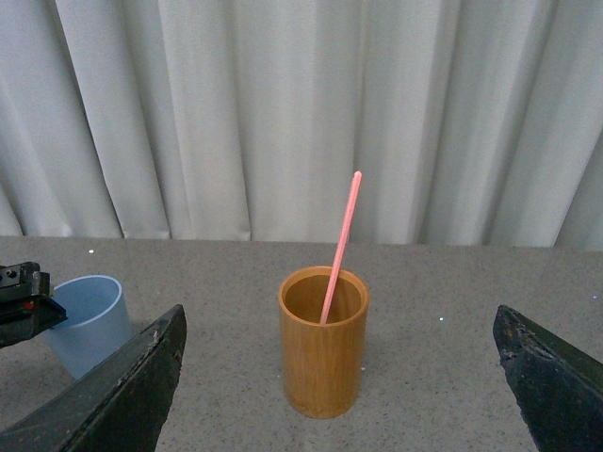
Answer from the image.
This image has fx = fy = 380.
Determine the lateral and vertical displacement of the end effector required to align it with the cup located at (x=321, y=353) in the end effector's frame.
Right by 0.3 inches / down by 7.2 inches.

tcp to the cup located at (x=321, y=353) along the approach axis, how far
5.9 inches.

